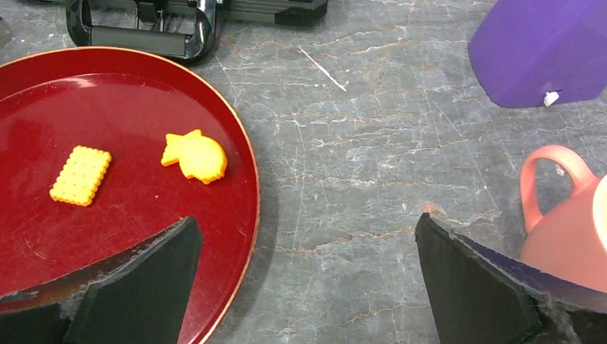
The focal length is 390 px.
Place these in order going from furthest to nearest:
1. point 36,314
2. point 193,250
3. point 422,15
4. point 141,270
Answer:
point 422,15 > point 193,250 > point 141,270 > point 36,314

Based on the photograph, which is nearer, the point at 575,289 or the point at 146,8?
the point at 575,289

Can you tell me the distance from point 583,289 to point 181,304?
0.370 feet

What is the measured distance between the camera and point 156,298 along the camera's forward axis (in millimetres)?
106

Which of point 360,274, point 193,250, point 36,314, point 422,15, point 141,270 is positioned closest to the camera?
point 36,314

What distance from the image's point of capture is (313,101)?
0.355 metres

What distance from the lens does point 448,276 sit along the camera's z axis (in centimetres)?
11.5

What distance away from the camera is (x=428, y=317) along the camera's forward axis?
10.81 inches

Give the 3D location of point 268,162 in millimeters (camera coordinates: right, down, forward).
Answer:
(-29, -8, 328)

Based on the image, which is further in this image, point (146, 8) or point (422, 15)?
point (422, 15)

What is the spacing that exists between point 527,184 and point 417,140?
9.8 cm

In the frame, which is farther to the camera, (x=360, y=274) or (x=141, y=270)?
(x=360, y=274)

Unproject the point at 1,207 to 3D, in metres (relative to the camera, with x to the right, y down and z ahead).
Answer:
(-0.238, 0.028, 0.305)

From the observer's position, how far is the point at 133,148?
0.328 metres

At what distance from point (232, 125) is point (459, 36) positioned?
25.0cm

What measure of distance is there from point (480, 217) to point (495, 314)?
0.800 ft

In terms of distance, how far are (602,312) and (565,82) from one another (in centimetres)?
34.5

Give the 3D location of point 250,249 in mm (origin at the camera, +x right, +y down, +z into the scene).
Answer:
(-37, 55, 269)

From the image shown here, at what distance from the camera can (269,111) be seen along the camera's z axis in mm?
350

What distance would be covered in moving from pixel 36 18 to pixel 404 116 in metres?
0.379

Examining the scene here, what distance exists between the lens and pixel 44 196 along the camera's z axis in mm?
309

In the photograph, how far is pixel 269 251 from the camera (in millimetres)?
295

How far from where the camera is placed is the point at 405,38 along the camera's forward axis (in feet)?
1.276
